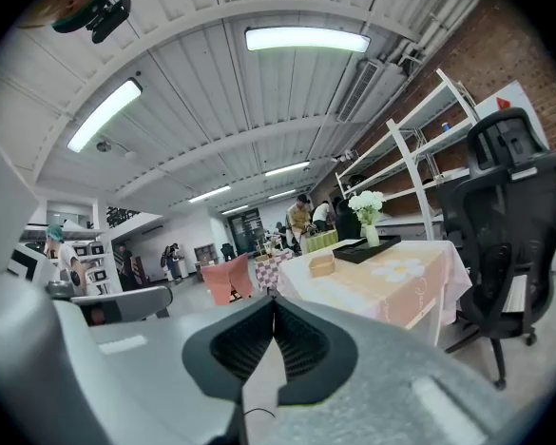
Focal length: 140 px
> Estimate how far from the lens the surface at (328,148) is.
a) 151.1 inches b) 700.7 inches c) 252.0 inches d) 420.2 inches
a)
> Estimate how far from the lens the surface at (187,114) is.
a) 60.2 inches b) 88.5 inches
a)
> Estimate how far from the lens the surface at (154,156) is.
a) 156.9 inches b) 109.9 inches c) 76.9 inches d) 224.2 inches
c)
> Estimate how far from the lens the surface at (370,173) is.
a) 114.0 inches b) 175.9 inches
a)
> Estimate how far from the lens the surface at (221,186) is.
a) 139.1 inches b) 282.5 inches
a)
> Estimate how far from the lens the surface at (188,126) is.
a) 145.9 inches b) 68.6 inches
b)
